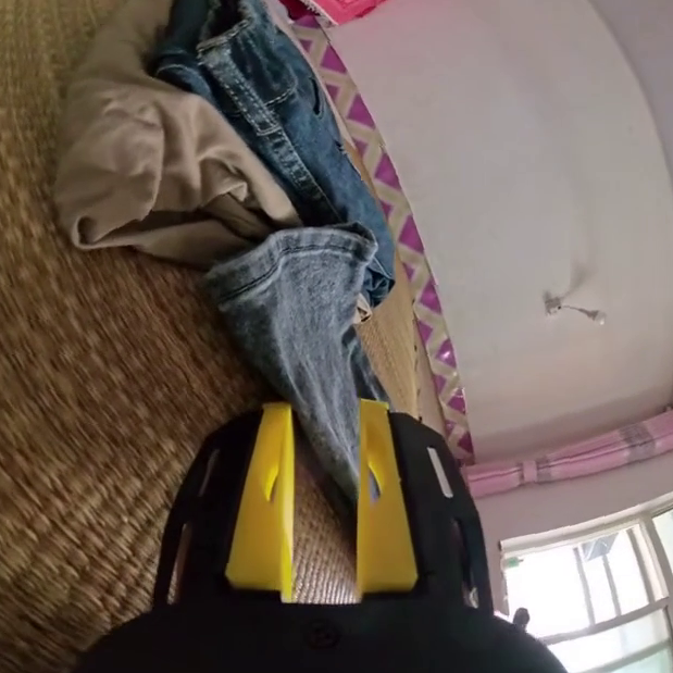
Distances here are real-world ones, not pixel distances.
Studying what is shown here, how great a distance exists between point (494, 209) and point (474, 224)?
178mm

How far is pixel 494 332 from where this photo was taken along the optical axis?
2187mm

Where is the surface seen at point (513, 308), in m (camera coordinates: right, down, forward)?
(1.314, -0.254, 2.088)

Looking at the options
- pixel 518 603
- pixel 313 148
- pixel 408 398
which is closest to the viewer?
pixel 313 148

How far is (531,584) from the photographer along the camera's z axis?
1.50 metres

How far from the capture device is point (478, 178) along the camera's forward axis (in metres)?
1.81

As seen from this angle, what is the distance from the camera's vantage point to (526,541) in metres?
1.77

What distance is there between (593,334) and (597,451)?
100.2cm

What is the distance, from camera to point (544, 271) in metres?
1.94

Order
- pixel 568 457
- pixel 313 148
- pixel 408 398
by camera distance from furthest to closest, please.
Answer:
1. pixel 568 457
2. pixel 408 398
3. pixel 313 148

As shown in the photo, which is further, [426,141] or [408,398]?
[426,141]

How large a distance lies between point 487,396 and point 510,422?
37.1cm

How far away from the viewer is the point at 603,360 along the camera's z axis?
6.596ft

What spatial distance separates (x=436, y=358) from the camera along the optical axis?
233.8cm

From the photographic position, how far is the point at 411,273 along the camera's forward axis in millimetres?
2140

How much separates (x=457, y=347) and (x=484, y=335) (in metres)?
0.23

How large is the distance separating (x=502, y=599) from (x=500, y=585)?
116 mm

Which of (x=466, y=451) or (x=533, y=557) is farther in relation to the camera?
(x=466, y=451)

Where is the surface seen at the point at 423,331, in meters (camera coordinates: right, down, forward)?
(0.656, -0.054, 2.276)

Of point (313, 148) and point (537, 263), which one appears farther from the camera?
point (537, 263)

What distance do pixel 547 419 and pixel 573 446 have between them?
35.0 centimetres

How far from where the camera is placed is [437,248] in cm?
205.5

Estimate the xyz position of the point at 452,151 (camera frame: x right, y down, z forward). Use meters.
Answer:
(0.750, -1.243, 1.782)
